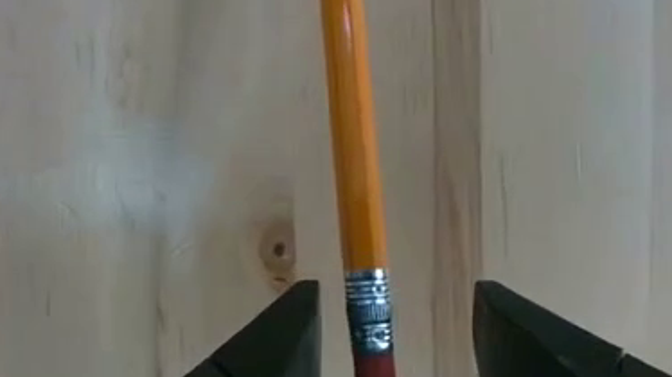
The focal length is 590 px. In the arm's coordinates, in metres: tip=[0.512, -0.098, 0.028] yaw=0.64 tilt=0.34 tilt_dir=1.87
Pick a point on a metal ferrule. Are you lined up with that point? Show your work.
Metal ferrule: pixel (367, 282)
Going straight down, the gripper lands at: (386, 279)
Error right in the picture ≈ -0.011 m
Error up in the picture ≈ 0.007 m
Picture right, in the arm's axes = (cos(yaw), sin(yaw)) = (cos(0.64), sin(0.64)) = (0.802, 0.597)
Picture up, in the arm's axes = (-sin(yaw), cos(yaw)) = (-0.597, 0.802)
Move = error right · picture right + error up · picture up = -0.011 · (0.802, 0.597) + 0.007 · (-0.597, 0.802) = (-0.013, -0.001) m
New position = tip + move = (0.512, -0.098) + (-0.013, -0.001) = (0.499, -0.099) m
Distance to move = √((-0.013)² + (-0.001)²) = 0.013 m
Lined up (within 0.02 m)? 0.013 < 0.02, so yes
